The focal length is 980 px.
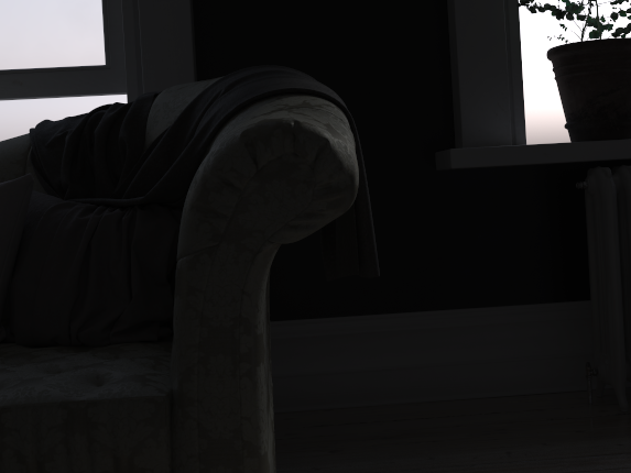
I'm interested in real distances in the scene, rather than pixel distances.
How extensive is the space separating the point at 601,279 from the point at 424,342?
26.7 inches

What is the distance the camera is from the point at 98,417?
75.0 inches

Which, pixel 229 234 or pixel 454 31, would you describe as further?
pixel 454 31

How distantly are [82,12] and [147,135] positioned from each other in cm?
99

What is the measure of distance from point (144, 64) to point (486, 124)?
122 centimetres

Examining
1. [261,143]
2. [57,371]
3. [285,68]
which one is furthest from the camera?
[285,68]

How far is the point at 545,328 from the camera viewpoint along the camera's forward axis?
11.9 ft

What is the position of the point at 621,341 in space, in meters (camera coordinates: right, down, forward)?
(1.02, 0.35, 3.26)

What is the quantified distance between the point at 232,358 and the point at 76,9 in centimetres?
201

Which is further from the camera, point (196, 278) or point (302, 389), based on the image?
point (302, 389)

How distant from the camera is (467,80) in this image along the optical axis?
11.3 ft

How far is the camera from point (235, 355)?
1.90 metres

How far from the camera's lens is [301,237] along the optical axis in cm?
192

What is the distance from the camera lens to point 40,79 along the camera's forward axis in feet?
11.3

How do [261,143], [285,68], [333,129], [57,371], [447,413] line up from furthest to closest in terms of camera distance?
[447,413], [285,68], [57,371], [333,129], [261,143]

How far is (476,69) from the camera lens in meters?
3.44

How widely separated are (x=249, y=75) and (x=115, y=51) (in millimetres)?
1169

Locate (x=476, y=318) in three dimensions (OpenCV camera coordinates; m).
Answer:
(0.59, 0.30, 3.61)

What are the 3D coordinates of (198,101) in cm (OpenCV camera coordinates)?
(-31, -35, 255)

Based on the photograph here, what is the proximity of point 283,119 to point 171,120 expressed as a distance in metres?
0.81

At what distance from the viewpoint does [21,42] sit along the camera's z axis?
347 centimetres

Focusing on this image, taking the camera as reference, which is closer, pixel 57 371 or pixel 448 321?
pixel 57 371

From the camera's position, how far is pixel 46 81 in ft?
11.3
